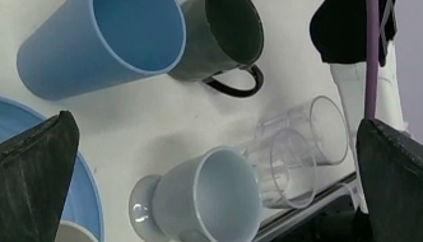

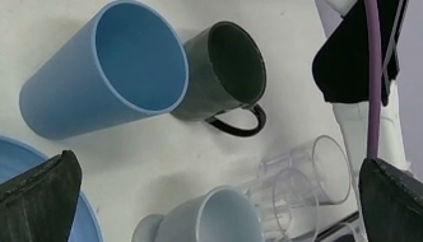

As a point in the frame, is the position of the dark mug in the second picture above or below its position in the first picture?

Below.

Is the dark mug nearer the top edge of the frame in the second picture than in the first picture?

No.

